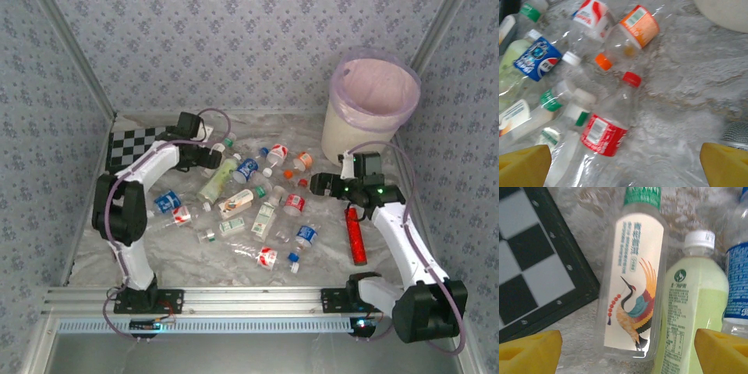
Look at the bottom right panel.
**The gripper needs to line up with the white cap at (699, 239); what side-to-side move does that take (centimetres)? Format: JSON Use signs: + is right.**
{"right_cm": 7.1}

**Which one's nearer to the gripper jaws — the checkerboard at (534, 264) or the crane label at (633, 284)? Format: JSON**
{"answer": "crane label"}

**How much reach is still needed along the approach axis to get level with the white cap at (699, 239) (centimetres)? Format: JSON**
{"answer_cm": 8.5}

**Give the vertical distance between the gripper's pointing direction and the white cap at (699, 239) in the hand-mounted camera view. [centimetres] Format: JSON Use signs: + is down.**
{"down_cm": -4.4}

